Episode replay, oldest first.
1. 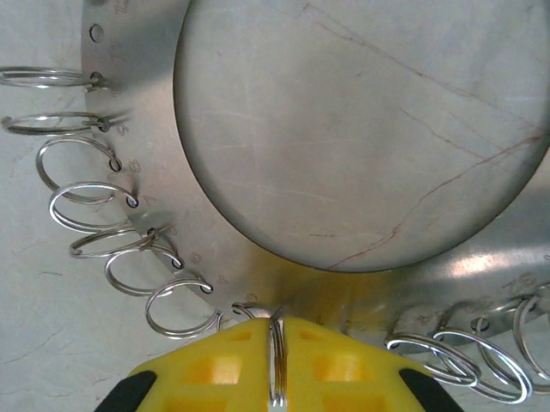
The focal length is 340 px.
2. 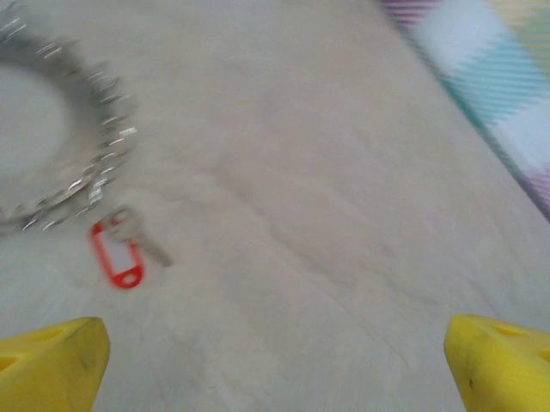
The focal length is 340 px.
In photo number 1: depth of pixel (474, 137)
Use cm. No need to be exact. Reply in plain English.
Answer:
Pixel (474, 137) is at a depth of 8 centimetres.
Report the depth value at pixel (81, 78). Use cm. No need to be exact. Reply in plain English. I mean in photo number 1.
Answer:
In camera coordinates, pixel (81, 78) has a depth of 9 centimetres.
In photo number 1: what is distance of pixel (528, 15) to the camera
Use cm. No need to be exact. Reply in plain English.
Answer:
The range from the camera to pixel (528, 15) is 7 centimetres.
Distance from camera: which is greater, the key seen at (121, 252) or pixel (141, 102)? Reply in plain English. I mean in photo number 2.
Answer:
Between the key seen at (121, 252) and pixel (141, 102), the one lying at greater depth is pixel (141, 102).
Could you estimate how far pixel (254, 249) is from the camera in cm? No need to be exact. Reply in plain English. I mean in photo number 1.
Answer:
Measured from the camera, pixel (254, 249) is 10 centimetres away.
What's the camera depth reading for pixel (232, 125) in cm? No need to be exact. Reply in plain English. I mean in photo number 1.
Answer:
The z-distance from the camera to pixel (232, 125) is 9 centimetres.
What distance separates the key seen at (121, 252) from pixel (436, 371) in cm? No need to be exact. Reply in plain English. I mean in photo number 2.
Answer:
The direct distance between the key seen at (121, 252) and pixel (436, 371) works out to 28 centimetres.
